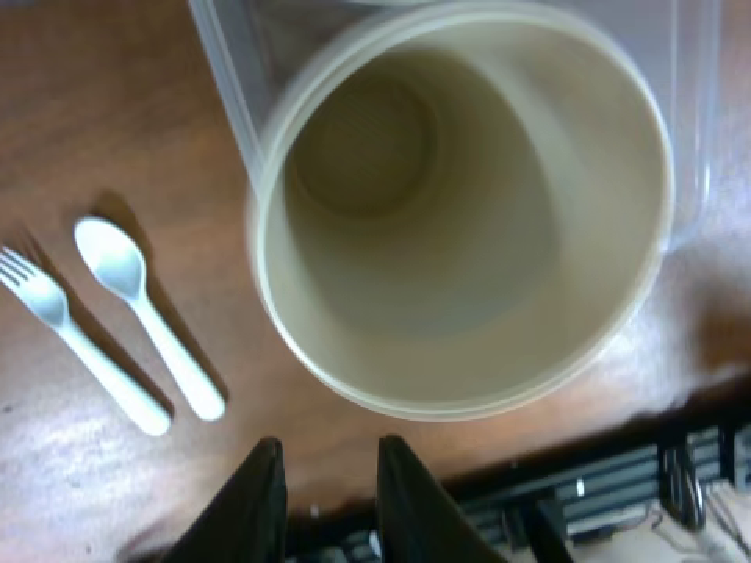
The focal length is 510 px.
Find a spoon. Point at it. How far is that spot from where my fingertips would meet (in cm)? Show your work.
Where the fingertips would meet: at (332, 461), depth ≈ 9.5 cm
Spoon: at (110, 252), depth ≈ 30.7 cm
Forward = object depth - fingertip depth = 30.7 - 9.5 = 21.2 cm
Right of the fingertips ≈ -13.7 cm
Down from the fingertips ≈ -5.2 cm
Total distance = √(forward² + right² + down²) = √(21.2² + (-13.7)² + (-5.2)²) = 25.8 cm
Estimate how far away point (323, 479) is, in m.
0.39
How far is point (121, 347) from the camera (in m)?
0.34
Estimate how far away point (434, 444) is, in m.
0.39
